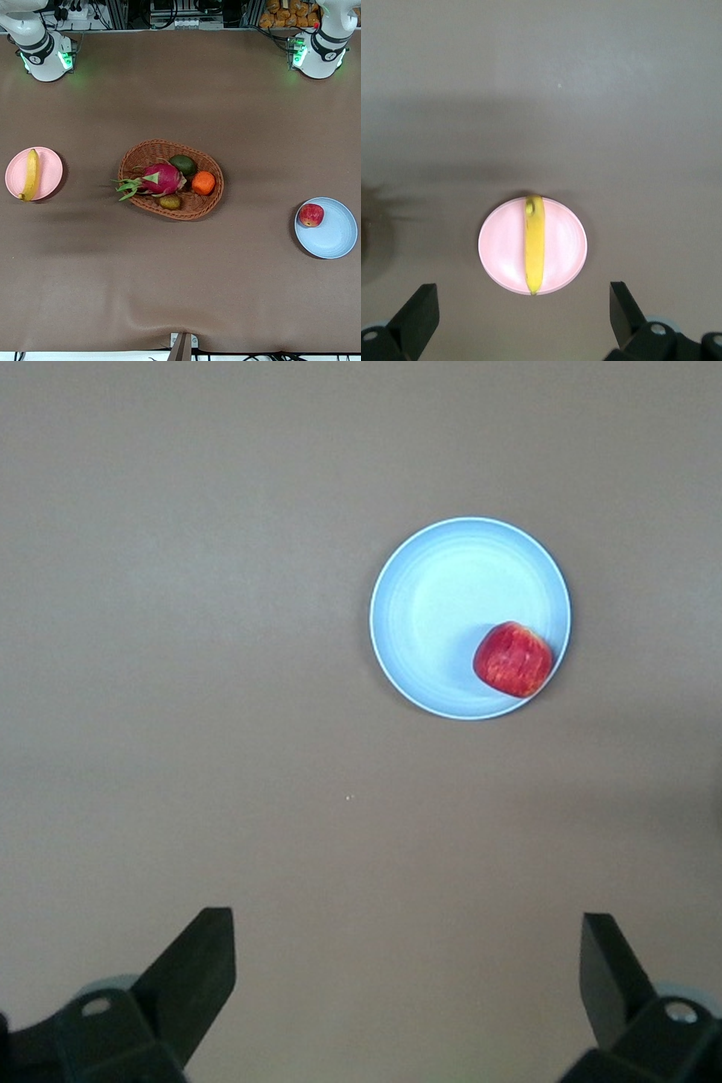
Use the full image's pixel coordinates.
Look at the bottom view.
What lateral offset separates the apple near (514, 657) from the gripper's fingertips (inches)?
3 inches to the right.

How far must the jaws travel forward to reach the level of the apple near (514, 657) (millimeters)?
407 millimeters.

